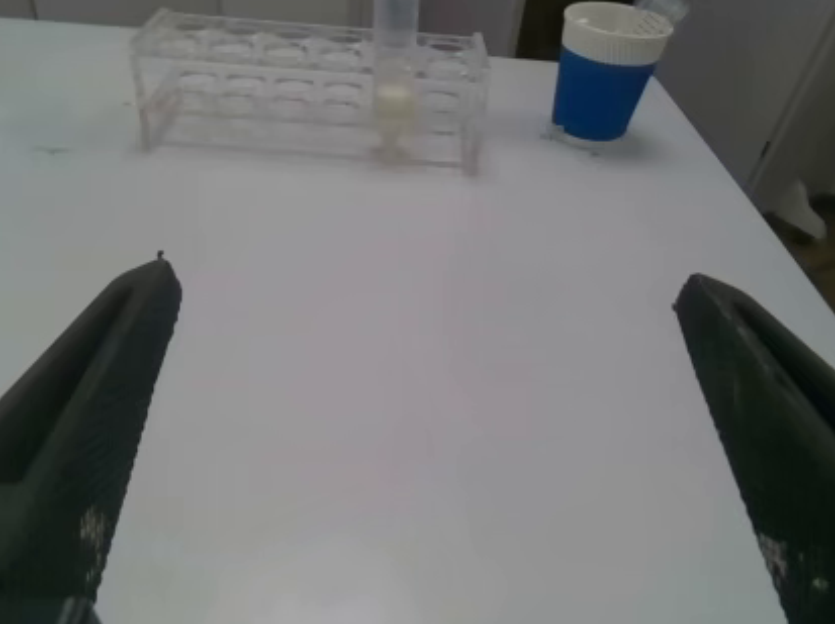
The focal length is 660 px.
How wide is the blue-and-white paper cup at (613, 31), for grasping purposes?
Answer:
63 mm
What is the true length of the blue-and-white paper cup at (613, 31), not its size in pixels?
Answer:
102 mm
Can you tell how far the blue-and-white paper cup at (613, 31) is from the camera?
Answer:
488 mm
